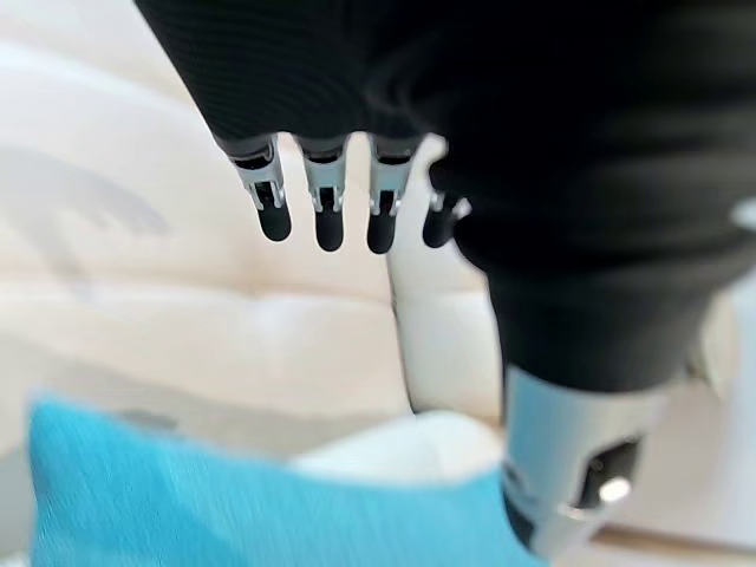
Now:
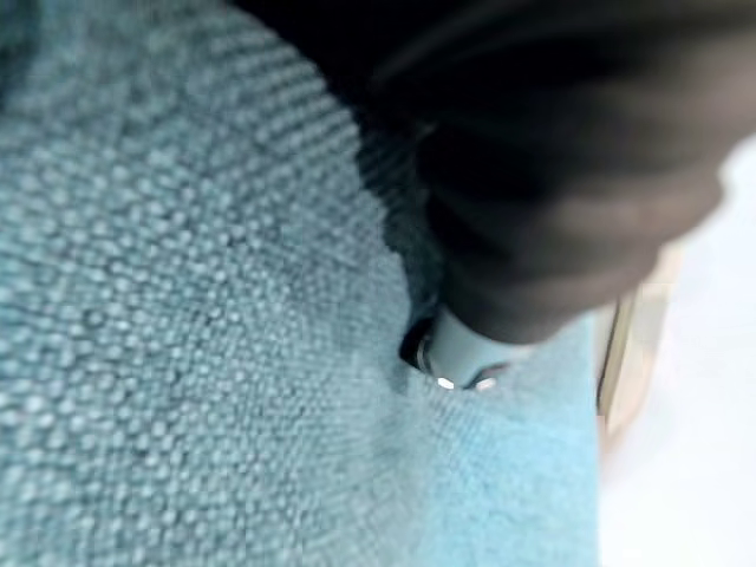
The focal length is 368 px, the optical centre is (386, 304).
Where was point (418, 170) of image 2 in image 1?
moved
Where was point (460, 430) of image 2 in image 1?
out of view
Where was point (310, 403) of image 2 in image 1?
out of view
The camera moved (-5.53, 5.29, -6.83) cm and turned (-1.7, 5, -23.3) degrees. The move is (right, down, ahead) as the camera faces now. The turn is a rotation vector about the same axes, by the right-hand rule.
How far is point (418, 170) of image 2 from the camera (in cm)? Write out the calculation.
Same point in image 1: it moved, so can't triangulate
Estimated depth ≈ 7.1 cm
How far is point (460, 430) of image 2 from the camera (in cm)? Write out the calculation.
Same point in image 1: out of view, so can't triangulate
Estimated depth ≈ 11.2 cm
